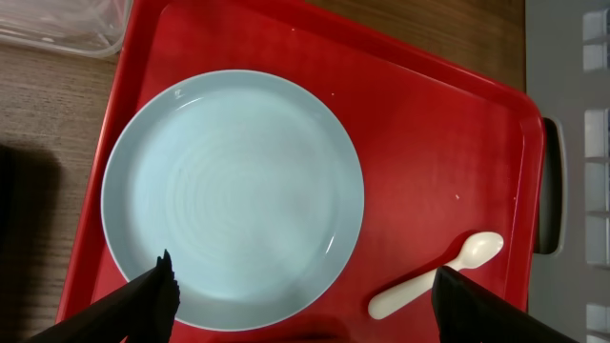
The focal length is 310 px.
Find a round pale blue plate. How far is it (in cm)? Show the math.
Position in the image: (233, 194)
Opposite edges: (134, 118), (335, 280)
Apparent span = sqrt((335 - 134)^2 + (280 - 118)^2) = 258 px
Actual span: about 18.6 cm
Distance from the camera = focal length * actual span / apparent span = 310 * 18.6 / 258 = 22.3 cm
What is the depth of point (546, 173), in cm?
33.3
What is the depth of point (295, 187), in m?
0.253
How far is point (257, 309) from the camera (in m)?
0.234
